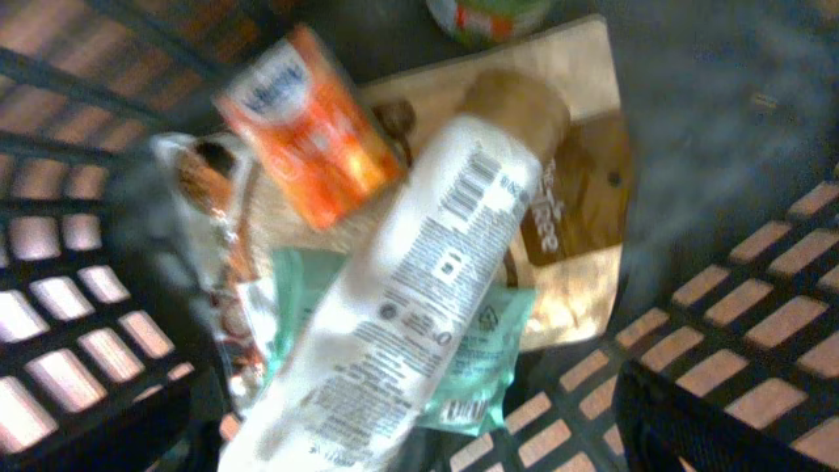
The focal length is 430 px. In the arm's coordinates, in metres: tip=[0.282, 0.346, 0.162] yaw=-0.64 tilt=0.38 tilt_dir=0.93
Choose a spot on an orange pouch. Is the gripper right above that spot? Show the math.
Orange pouch: at (286, 105)
Going straight down, the gripper lands at: (417, 307)
Gap right in the image ≈ -0.058 m
Gap up in the image ≈ 0.083 m
Image right, in the arm's axes = (cos(yaw), sin(yaw)) = (cos(-0.64), sin(-0.64)) = (0.802, -0.597)
Image up, in the arm's axes = (-sin(yaw), cos(yaw)) = (0.597, 0.802)
Move = gap right · image right + gap up · image up = -0.058 · (0.802, -0.597) + 0.083 · (0.597, 0.802) = (0.003, 0.101) m
Goal = tip + move = (0.282, 0.346) + (0.003, 0.101) = (0.285, 0.447) m
Length of the move = √(0.003² + 0.101²) = 0.101 m
Lined up (within 0.02 m)? 0.101 ≥ 0.02, so no
